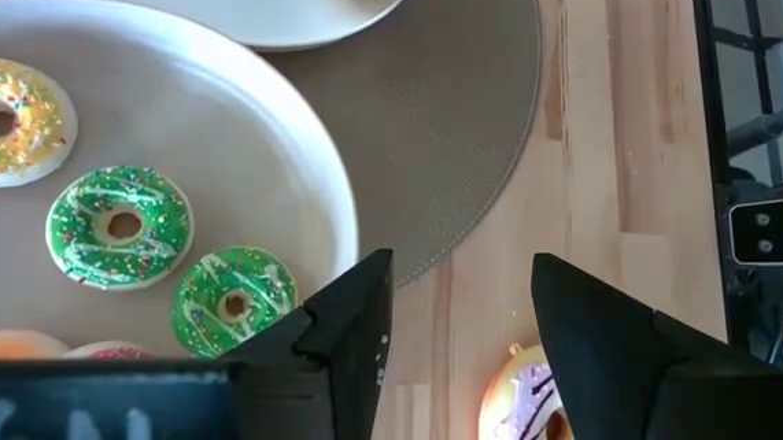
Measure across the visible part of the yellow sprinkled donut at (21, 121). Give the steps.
Real size ≈ 4.3 cm
Edge pixels: (34, 69), (34, 180)
Size in the image = 180 - 69 = 111 px
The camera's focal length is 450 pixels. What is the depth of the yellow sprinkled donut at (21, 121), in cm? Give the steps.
Depth = focal length × real size / size in the image = 450 × 4.3 / 111 = 17.4 cm
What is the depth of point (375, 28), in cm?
25.5
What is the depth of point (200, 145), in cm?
20.2
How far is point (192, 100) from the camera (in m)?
0.202
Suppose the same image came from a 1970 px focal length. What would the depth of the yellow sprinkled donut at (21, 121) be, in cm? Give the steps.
Depth = focal length × real size / size in the image = 1970 × 4.3 / 111 = 76.3 cm
